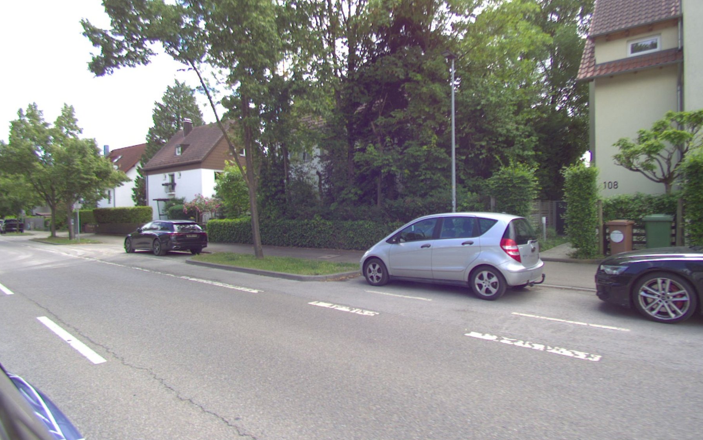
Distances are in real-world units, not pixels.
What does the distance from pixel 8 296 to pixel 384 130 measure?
11.7m

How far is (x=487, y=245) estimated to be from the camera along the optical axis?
7033mm

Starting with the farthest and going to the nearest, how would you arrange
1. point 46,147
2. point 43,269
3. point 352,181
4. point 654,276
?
point 46,147
point 352,181
point 43,269
point 654,276

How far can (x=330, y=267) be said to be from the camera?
1087 centimetres

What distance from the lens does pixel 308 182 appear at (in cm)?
1995

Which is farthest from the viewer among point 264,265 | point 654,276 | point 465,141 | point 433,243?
point 465,141

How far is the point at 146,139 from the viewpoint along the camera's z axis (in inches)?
1781

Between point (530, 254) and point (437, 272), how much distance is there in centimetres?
171

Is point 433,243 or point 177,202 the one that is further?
point 177,202

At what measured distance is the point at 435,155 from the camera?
543 inches

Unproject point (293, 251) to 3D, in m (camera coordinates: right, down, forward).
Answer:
(-2.32, 1.23, 15.66)

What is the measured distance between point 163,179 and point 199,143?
211 inches

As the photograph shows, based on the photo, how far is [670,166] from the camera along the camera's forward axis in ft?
33.8

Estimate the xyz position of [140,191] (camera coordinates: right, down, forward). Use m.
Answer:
(-24.88, -3.30, 46.40)

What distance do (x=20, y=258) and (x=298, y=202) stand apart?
37.5ft

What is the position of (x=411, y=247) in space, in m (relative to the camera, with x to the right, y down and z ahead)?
(1.23, 0.55, 8.03)

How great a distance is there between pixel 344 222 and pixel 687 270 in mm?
11042

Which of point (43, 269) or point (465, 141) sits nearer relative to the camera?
point (43, 269)

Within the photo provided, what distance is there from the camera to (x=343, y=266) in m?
10.9

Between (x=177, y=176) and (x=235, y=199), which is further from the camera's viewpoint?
(x=177, y=176)

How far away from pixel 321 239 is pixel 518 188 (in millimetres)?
8084

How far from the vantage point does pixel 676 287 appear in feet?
17.8

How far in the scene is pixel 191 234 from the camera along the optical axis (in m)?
16.4
